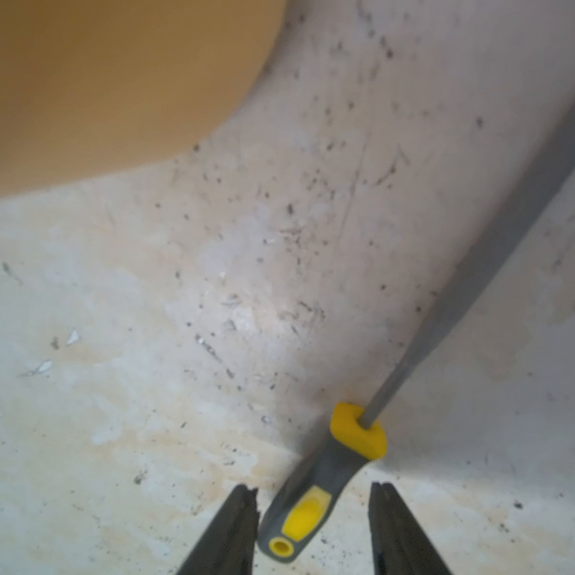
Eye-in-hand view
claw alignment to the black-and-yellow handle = 0.2 inches to the left, then 0.2 inches down.
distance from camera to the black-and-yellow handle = 3.7 inches.
